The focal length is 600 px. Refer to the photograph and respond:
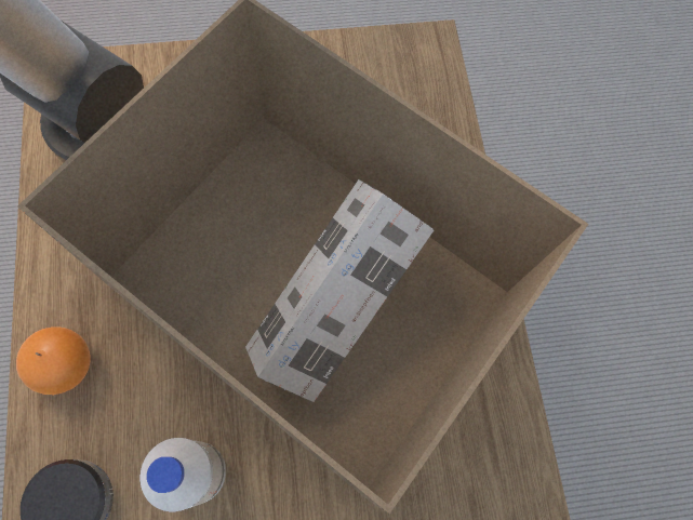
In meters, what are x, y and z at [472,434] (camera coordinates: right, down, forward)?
(0.144, 0.198, 0.680)

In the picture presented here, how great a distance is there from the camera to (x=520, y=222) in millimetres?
591

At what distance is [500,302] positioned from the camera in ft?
2.396

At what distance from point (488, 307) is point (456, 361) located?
7.9 centimetres

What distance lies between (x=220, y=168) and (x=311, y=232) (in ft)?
0.492

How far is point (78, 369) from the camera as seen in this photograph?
637mm

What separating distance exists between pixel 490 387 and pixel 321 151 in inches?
14.05

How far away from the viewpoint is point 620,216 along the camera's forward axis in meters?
1.492

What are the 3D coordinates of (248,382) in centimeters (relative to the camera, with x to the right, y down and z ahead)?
(-11.3, 14.1, 68.4)

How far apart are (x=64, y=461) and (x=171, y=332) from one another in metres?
0.256

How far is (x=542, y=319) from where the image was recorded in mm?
1395

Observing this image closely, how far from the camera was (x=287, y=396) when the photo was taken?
0.681 metres

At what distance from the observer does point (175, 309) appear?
27.85 inches

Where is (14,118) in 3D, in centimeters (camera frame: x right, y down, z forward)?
(-84.2, -36.0, 150.0)

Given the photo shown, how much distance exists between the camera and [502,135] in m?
1.552

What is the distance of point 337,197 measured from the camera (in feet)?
2.512

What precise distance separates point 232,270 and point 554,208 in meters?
0.381

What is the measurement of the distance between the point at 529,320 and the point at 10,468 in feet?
3.587
